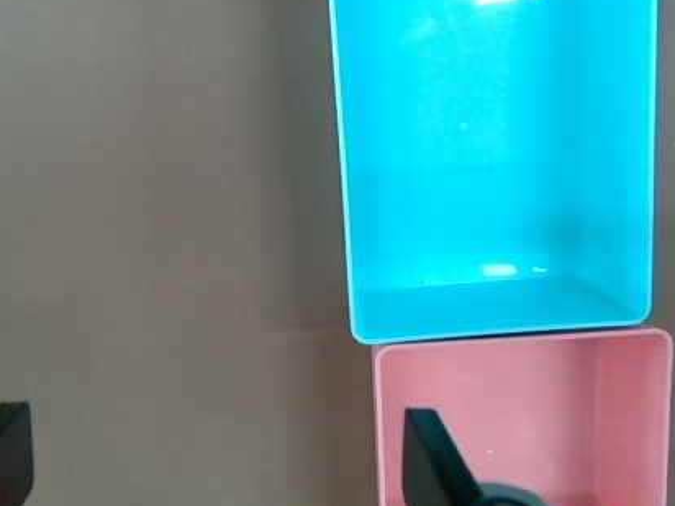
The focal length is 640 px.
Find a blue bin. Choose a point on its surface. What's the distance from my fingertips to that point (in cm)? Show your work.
Where the fingertips would meet: pixel (222, 421), depth ≈ 16.4 cm
Blue bin: pixel (495, 45), depth ≈ 56.9 cm
Ahead = object depth - fingertip depth = 56.9 - 16.4 = 40.5 cm
Right of the fingertips ≈ 21.9 cm
Down from the fingertips ≈ -19.1 cm
Straight-line distance = sqrt(ahead^2 + right^2 + down^2) = sqrt(40.5^2 + 21.9^2 + (-19.1)^2) = 49.8 cm
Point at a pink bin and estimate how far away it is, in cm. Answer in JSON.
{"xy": [557, 416], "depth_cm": 62.5}
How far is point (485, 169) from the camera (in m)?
0.59
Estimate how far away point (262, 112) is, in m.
0.58
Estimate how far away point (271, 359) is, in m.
0.62
